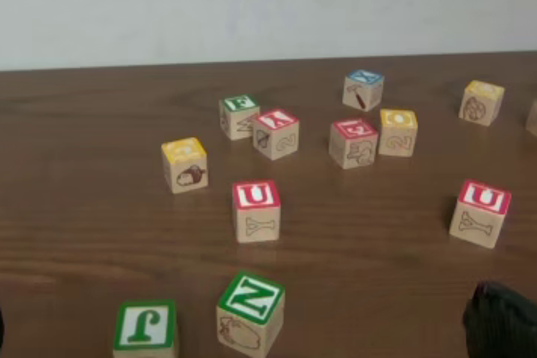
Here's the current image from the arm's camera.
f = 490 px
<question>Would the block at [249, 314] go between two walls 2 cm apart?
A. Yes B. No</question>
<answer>B. No</answer>
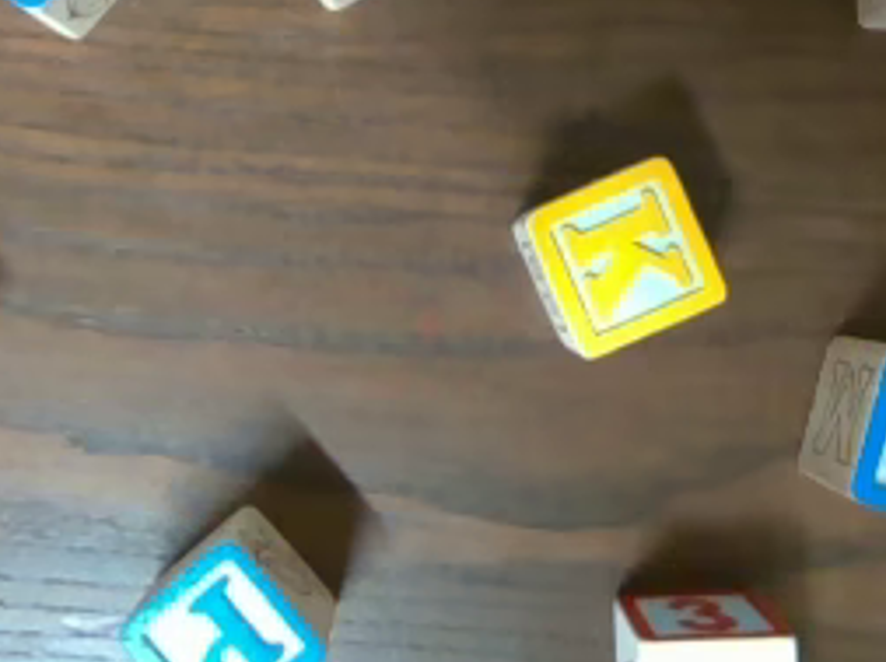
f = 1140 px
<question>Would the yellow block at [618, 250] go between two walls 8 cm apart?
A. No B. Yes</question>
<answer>B. Yes</answer>
